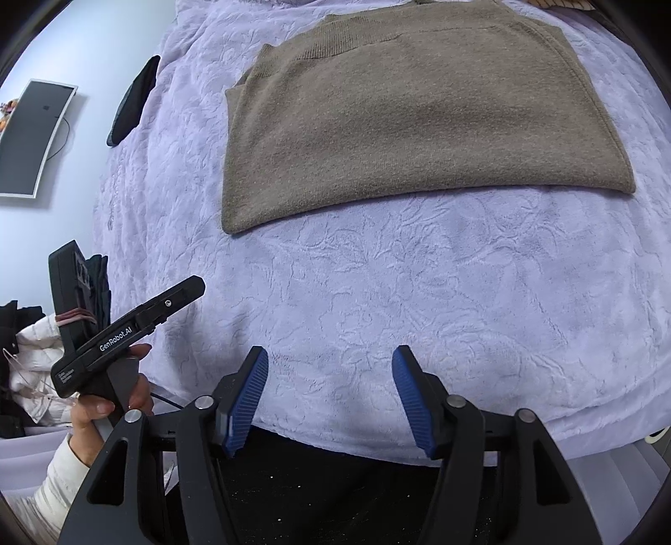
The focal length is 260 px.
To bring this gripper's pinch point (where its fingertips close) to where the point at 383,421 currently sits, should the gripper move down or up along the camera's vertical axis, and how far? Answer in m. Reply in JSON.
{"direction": "down", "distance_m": 0.068}

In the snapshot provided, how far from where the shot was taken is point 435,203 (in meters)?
0.166

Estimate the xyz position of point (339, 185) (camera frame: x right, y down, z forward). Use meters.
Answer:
(0.007, -0.081, 0.198)

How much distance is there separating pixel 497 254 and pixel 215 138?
0.346 meters

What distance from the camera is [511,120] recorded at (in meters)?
0.133

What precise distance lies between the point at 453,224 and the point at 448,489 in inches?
6.24

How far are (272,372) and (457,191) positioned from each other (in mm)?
214

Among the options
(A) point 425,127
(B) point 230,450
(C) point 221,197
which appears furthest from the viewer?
(C) point 221,197

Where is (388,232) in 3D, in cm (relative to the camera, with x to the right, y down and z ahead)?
(4.2, -3.9, 18.0)

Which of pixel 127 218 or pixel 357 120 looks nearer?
pixel 357 120

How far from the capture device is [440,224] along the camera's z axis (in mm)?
164

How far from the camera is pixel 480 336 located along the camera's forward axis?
14.4cm

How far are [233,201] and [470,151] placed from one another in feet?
0.756

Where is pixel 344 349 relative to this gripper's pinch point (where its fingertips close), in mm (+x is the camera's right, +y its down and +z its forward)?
(9, 12, 61)

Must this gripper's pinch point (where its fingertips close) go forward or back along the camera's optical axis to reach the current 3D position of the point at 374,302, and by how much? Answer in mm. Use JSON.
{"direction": "forward", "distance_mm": 55}

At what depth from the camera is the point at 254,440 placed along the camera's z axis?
0.753 ft

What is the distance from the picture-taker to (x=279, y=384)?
219 mm

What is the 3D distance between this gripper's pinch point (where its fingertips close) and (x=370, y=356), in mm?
61

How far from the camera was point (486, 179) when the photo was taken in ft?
0.479

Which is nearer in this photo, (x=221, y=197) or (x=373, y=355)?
(x=373, y=355)

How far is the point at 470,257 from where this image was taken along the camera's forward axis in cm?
15.3

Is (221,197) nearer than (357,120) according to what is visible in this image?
No

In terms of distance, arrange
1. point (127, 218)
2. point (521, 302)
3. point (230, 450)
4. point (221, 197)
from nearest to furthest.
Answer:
point (230, 450) → point (521, 302) → point (221, 197) → point (127, 218)

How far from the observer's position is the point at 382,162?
0.183m

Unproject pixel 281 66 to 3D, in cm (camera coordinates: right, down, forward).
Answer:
(-6.1, -26.8, 22.7)

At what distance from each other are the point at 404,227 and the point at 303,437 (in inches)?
7.91

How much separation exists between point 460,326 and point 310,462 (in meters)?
0.177
